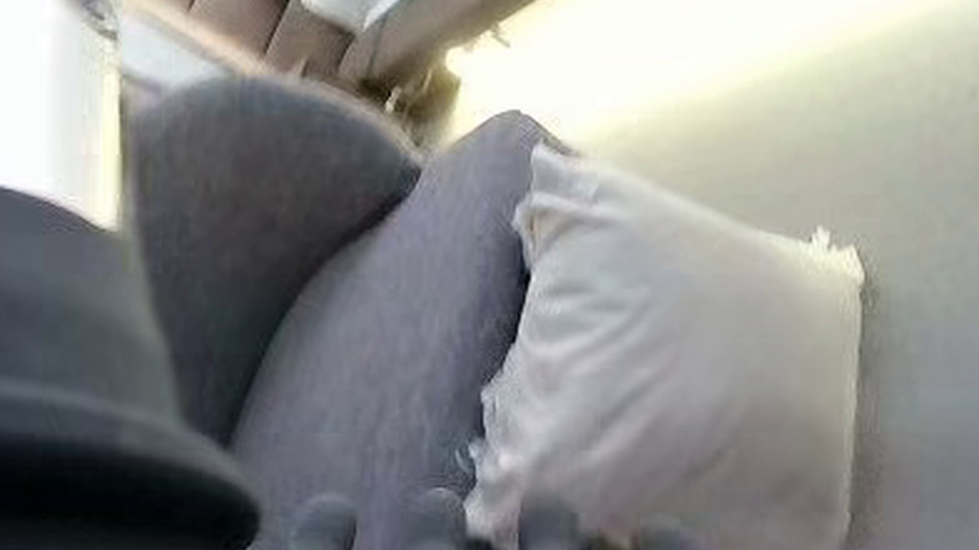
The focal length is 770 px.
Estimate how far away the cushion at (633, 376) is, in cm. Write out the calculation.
True size ≈ 33.3 cm
Edge pixels: (514, 346), (850, 431)
Apparent size = sqrt((850 - 514)^2 + (431 - 346)^2) = 347 px
Distance = focal length * true size / apparent size = 770 * 33.3 / 347 = 73.9 cm
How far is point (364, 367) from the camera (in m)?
0.873
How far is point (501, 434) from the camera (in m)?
0.738
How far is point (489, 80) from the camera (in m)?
1.913
